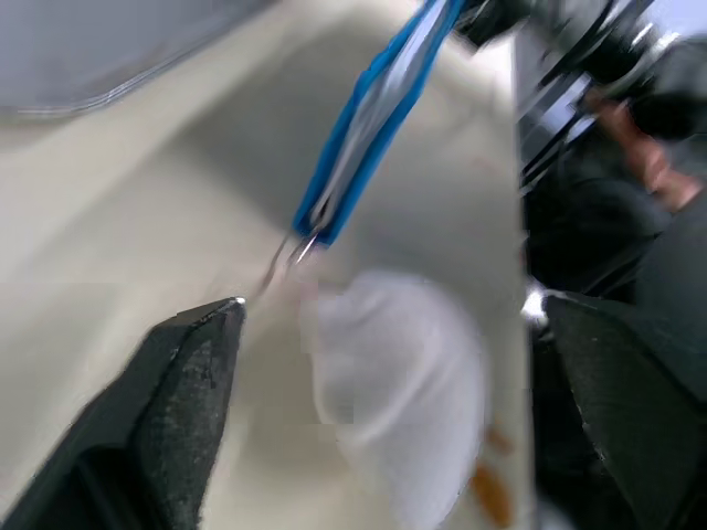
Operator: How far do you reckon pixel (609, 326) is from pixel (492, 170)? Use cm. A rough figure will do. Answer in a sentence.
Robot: The distance is about 30 cm.
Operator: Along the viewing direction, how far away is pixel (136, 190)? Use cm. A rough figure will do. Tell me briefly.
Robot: Around 17 cm.
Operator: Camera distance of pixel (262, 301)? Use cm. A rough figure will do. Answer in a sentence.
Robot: It's roughly 17 cm from the lens.
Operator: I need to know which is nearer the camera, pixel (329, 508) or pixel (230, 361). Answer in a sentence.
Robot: Pixel (230, 361) is closer to the camera.
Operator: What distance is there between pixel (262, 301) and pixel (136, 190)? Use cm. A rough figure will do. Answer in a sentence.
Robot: The distance is about 7 cm.
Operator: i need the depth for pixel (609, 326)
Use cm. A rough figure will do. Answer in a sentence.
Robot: Its depth is about 8 cm.
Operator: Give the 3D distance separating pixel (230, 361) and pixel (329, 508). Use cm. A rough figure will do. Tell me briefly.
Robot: Estimated: 7 cm.
